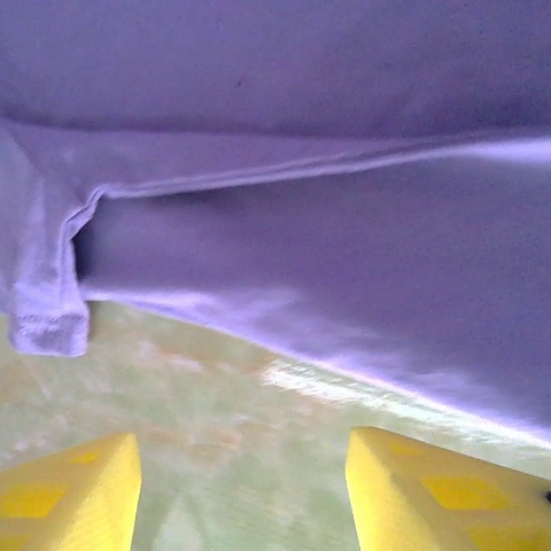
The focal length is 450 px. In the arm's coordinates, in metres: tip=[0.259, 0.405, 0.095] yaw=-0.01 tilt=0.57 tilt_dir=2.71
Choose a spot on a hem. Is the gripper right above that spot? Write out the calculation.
Hem: pixel (324, 168)
Going straight down, the gripper lands at: (342, 346)
Error right in the image ≈ -0.010 m
Error up in the image ≈ 0.059 m
Image right, in the arm's axes = (cos(yaw), sin(yaw)) = (cos(-0.01), sin(-0.01)) = (1.000, -0.010)
Image up, in the arm's axes = (-sin(yaw), cos(yaw)) = (0.010, 1.000)
Move = error right × image right + error up × image up = -0.010 × (1.000, -0.010) + 0.059 × (0.010, 1.000) = (-0.009, 0.059) m
New position = tip + move = (0.259, 0.405) + (-0.009, 0.059) = (0.250, 0.464) m
Length of the move = √((-0.009)² + 0.059²) = 0.060 m
Lined up (within 0.02 m)? 0.060 ≥ 0.02, so no
